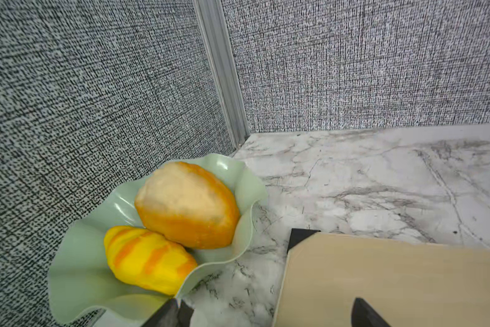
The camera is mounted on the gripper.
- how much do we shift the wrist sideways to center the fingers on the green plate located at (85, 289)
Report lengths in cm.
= 16.0 to the left
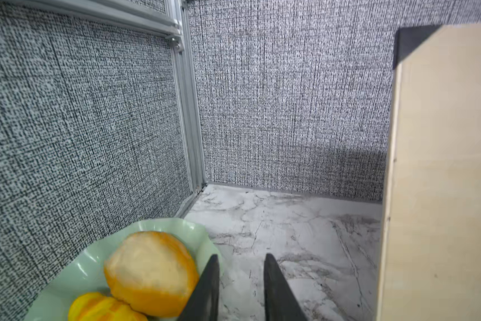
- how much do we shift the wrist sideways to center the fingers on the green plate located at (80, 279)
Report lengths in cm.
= 22.5 to the left
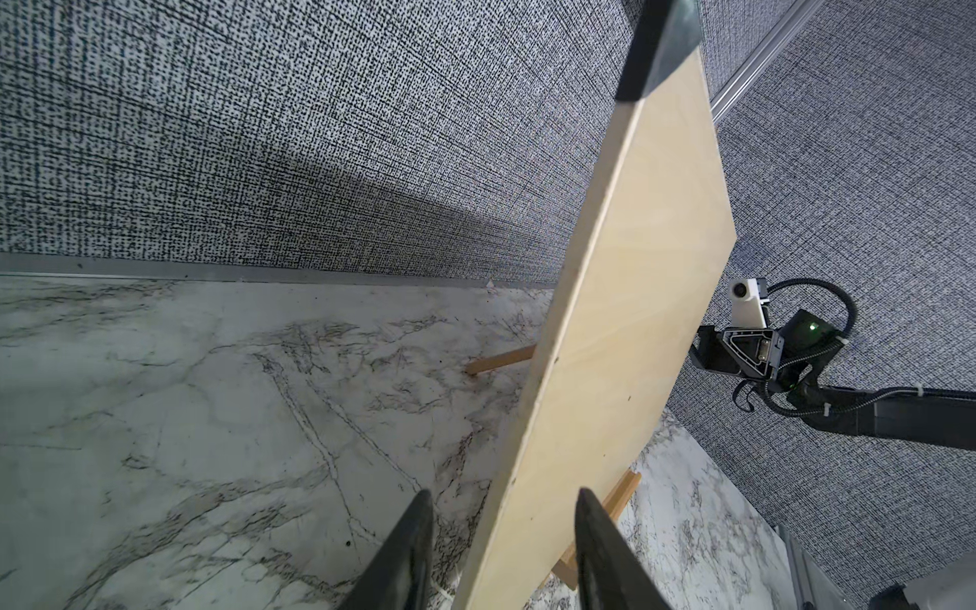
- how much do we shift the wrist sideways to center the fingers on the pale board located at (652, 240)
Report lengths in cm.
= 7.2 to the right
